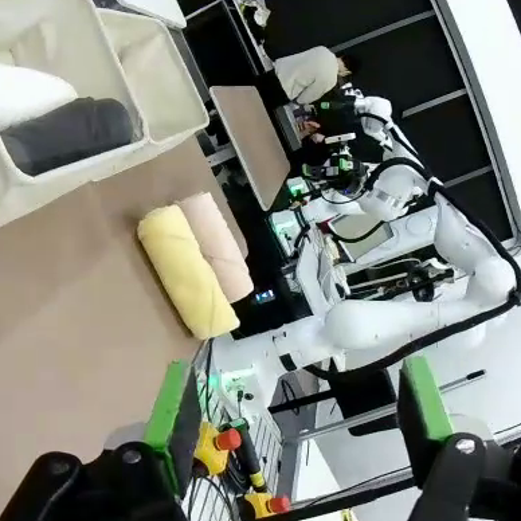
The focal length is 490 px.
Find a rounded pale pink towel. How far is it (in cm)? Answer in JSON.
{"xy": [220, 250], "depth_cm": 88.0}
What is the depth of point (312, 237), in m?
2.560
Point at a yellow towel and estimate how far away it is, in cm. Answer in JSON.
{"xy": [167, 239], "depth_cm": 70.2}
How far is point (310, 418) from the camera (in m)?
3.298
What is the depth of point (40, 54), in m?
0.527
